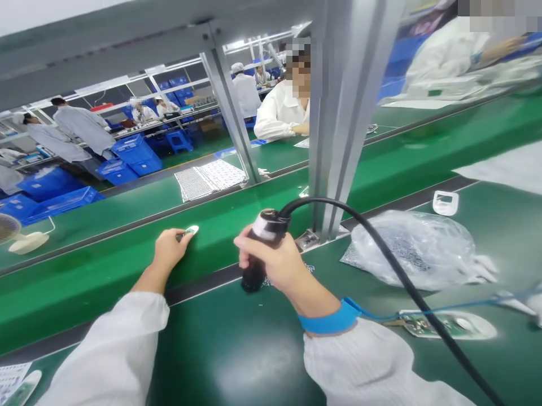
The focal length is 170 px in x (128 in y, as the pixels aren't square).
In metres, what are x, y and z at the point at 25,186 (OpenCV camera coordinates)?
(-4.718, -0.423, 2.473)

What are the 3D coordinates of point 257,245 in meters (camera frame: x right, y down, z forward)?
(-0.017, 0.066, 0.206)

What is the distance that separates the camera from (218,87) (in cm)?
36.6

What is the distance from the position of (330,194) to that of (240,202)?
374 mm

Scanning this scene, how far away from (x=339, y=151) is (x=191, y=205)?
532 millimetres

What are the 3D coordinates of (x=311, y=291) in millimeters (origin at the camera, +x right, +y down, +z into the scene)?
(44, 133, 212)

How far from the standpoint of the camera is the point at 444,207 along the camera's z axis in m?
0.47

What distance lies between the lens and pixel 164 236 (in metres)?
0.39

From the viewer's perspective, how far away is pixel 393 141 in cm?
177.6

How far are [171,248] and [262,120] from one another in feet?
2.80

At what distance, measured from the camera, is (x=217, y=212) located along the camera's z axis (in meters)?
0.55

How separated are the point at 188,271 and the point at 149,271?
11.3 cm

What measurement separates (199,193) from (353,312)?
0.58m

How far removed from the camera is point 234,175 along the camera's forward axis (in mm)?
713

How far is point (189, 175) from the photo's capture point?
0.77m

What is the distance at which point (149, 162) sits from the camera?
278.1 cm

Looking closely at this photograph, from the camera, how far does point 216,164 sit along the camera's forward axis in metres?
0.83
